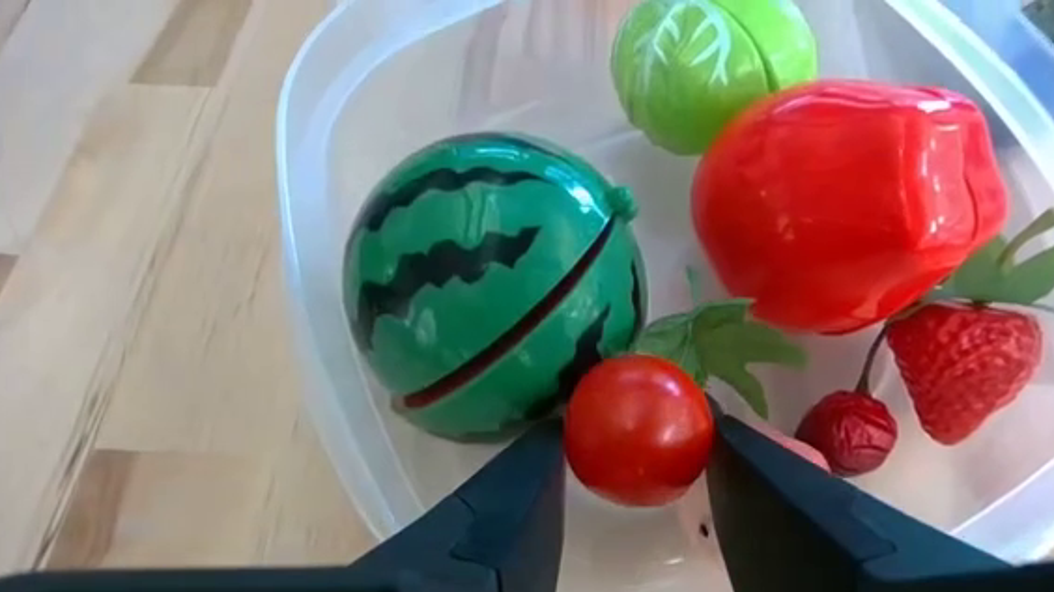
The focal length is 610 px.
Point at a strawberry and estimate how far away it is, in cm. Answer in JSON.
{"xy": [957, 365], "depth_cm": 13.3}
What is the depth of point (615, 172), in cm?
18.3
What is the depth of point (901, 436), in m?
0.152
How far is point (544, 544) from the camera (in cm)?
8.3
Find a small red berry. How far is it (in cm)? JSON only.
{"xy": [638, 428], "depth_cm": 9.2}
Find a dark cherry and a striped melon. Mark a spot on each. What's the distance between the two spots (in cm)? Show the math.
Dark cherry: pixel (849, 430), depth ≈ 13.6 cm
Striped melon: pixel (490, 281), depth ≈ 10.4 cm
Gap across the image ≈ 8.1 cm
Depth gap = 13.6 − 10.4 = 3.2 cm
Total distance = √(gap across the image² + depth gap²) = √(8.1² + 3.2²) = 8.7 cm
